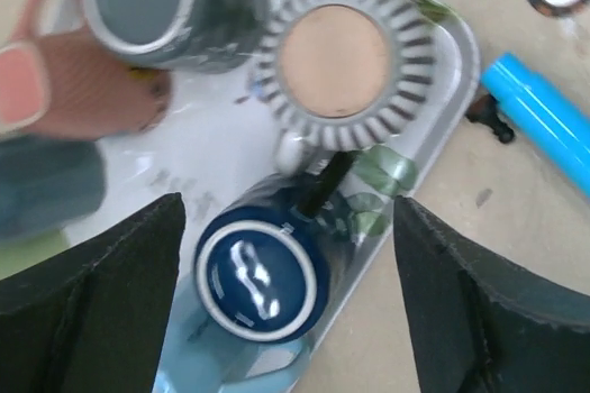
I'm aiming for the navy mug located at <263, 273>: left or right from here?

left

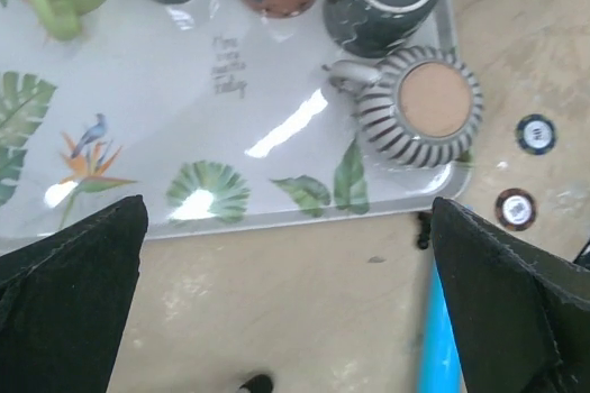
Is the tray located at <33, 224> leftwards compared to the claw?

yes

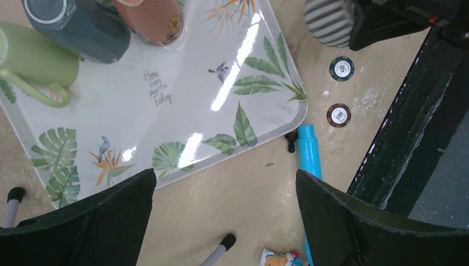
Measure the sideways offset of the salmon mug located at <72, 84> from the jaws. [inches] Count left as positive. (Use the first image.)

5.4

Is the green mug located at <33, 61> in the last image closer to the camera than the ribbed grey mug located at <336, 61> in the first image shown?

no

